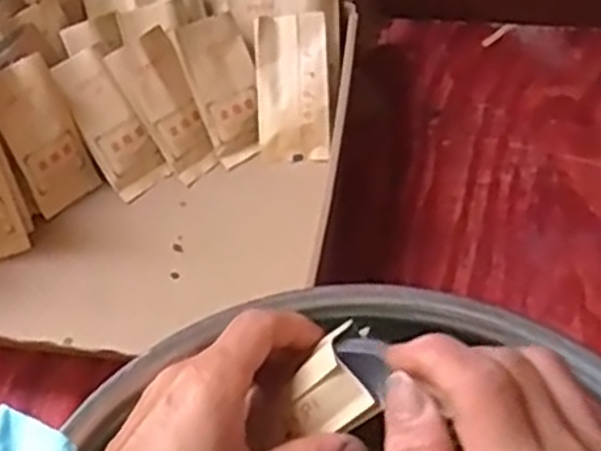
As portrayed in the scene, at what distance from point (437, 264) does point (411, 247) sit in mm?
21

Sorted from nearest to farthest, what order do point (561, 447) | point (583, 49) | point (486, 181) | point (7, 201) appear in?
point (561, 447), point (7, 201), point (486, 181), point (583, 49)

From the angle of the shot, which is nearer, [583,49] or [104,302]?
[104,302]

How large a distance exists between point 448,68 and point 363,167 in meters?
0.131

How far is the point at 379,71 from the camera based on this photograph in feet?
2.282

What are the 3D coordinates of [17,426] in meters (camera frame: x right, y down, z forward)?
(-0.106, 0.076, 0.315)

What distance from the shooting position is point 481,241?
60.2 cm

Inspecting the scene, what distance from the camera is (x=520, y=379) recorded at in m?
0.291

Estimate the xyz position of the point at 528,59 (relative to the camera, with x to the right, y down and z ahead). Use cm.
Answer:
(18.4, -13.5, 71.1)

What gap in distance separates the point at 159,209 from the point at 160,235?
0.080ft

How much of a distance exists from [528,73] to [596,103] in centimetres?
5.8

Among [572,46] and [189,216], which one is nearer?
[189,216]

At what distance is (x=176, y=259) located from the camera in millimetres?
585

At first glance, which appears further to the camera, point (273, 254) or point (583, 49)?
point (583, 49)

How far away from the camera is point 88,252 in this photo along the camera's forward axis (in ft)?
1.939

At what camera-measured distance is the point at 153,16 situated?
619 mm

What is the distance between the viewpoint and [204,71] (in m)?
0.621

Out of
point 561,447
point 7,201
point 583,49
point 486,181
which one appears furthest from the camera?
point 583,49

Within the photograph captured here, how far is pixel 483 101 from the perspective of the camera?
68.1 cm

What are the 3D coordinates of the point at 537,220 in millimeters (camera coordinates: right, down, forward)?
(165, -4, 611)

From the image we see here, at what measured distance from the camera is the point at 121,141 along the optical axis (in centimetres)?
61.0

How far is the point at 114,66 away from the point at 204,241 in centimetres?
14.0

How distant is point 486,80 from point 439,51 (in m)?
0.048
